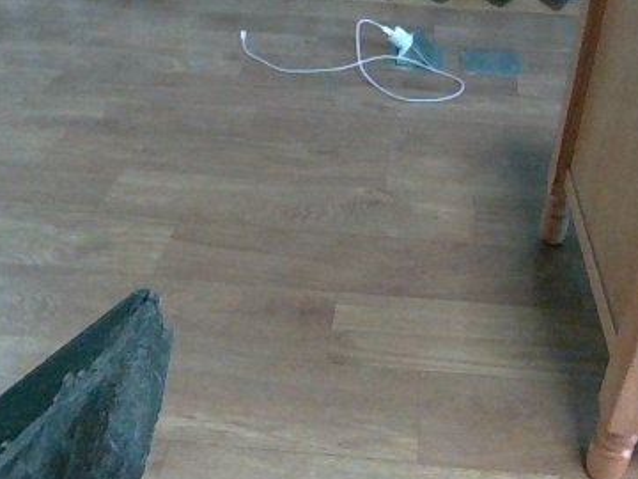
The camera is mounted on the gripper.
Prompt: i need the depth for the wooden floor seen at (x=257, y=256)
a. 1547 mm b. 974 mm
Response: b

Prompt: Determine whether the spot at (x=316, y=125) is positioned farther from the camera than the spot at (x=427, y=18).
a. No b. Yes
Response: a

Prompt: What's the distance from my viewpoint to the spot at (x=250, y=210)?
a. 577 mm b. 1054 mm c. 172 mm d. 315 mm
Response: b

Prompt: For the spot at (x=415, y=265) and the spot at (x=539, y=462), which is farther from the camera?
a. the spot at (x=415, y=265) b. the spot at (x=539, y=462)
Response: a

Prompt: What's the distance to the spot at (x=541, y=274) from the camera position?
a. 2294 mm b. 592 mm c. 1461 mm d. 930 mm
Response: d

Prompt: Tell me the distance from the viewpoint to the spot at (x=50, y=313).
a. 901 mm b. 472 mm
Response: a

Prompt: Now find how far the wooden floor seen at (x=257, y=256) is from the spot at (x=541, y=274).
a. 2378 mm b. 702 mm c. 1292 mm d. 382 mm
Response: d

